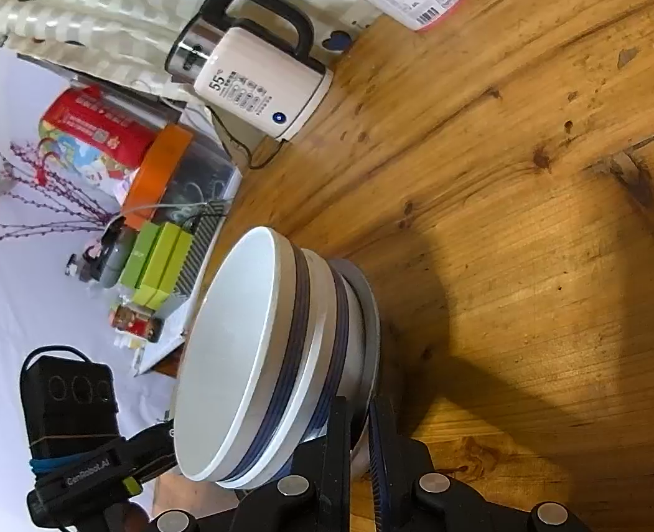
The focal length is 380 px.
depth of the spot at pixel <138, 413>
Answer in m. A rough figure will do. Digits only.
1.20
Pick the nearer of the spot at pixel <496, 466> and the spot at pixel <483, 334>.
spot at pixel <496, 466>
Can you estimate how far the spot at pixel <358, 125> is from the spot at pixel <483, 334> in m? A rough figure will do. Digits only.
0.28
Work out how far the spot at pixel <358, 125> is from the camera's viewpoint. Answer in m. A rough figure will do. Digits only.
0.36
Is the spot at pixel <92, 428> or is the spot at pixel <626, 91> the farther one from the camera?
spot at pixel <92, 428>
